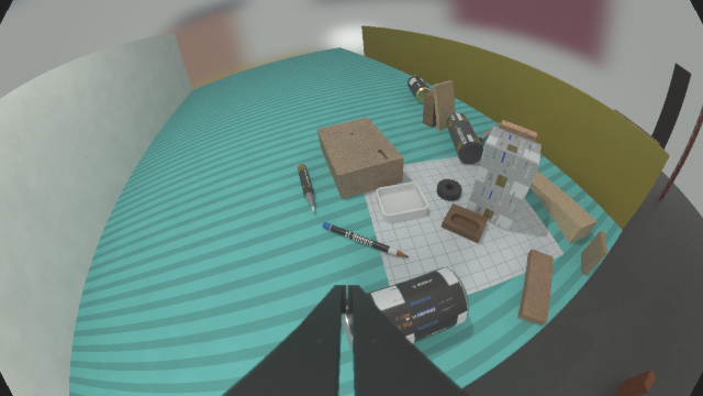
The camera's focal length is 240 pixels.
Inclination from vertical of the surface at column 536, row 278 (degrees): 90
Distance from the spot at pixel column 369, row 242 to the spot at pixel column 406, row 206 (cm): 9
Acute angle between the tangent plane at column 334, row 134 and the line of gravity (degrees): 90
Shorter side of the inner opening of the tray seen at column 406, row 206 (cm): 6
